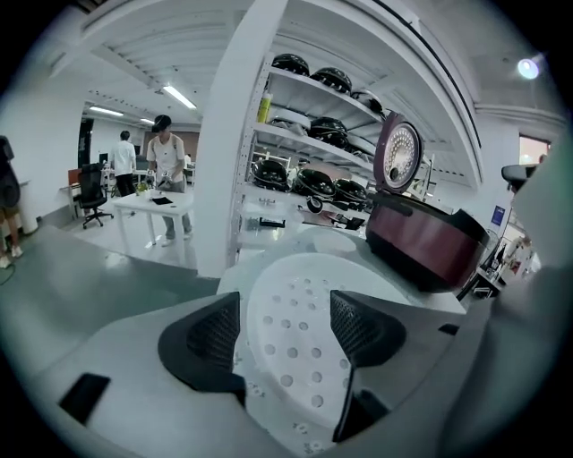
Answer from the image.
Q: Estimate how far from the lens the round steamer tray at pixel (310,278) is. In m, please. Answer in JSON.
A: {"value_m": 0.214}
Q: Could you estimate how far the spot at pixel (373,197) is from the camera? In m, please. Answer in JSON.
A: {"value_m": 0.367}
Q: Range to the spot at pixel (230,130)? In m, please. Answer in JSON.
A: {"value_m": 0.633}
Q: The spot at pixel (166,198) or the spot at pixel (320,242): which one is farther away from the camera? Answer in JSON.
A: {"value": "spot at pixel (166,198)"}
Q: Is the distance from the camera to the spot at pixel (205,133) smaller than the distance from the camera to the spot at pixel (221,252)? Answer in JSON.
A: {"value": true}
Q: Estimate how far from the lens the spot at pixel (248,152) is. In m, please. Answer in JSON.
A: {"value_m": 0.781}
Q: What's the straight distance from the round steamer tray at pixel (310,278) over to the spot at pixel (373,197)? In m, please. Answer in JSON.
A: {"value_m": 0.329}
